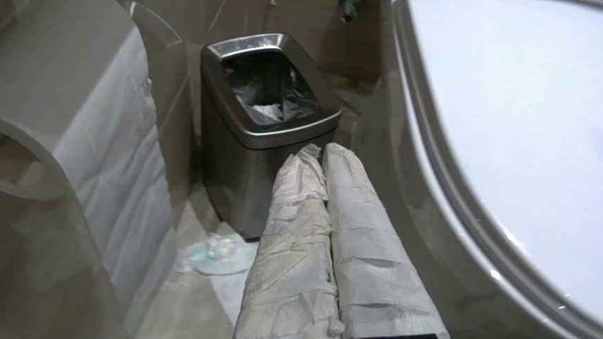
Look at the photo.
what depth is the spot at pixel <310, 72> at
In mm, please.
777mm.
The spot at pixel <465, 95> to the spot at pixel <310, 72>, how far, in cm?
33.3cm.
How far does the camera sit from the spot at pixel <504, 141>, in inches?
18.3in.
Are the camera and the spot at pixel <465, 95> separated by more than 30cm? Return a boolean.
True
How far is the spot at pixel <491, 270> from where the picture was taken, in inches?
16.2in.
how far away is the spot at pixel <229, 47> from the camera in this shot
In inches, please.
30.9in.
